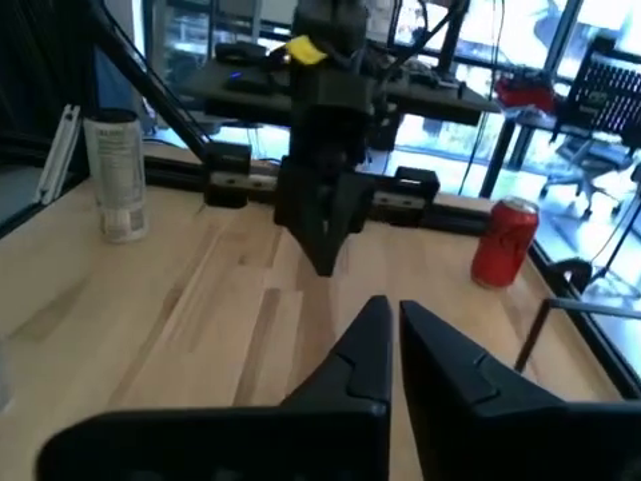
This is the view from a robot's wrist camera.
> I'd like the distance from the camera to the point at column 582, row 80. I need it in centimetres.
201.8 cm
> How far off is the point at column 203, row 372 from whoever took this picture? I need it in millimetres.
412 mm
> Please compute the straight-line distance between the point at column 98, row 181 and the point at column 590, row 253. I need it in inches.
119.8 in
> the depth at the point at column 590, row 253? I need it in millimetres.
2745 mm
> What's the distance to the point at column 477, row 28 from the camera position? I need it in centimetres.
305.7 cm
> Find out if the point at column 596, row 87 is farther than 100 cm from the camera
yes
